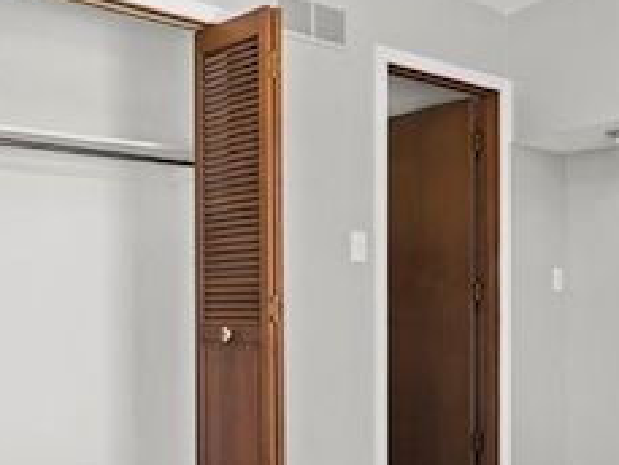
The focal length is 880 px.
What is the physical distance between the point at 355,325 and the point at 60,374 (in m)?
1.31

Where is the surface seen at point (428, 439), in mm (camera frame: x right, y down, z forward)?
(670, 1175, 4916)

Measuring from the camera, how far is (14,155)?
3.70 meters

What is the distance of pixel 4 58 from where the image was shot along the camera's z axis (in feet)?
12.2

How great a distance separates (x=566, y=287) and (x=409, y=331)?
905 millimetres

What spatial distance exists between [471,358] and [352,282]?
1134 millimetres

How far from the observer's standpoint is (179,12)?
11.4 feet

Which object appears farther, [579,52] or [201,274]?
[579,52]

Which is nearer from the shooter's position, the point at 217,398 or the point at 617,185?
the point at 217,398

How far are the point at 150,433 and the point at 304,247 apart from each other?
46.0 inches

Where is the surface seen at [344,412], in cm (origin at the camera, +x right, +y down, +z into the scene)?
(15, 79, 383)

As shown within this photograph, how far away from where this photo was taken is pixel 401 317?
5.14m

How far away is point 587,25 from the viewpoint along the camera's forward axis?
14.6 ft

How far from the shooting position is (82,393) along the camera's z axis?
384cm

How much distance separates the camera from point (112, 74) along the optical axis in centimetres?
403

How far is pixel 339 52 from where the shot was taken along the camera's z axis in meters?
3.97

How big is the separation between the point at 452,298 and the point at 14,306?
2.32 meters

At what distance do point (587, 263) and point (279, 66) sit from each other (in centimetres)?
249

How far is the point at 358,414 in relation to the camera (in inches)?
152

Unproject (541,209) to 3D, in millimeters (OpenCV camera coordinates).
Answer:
(1264, -111, 4888)
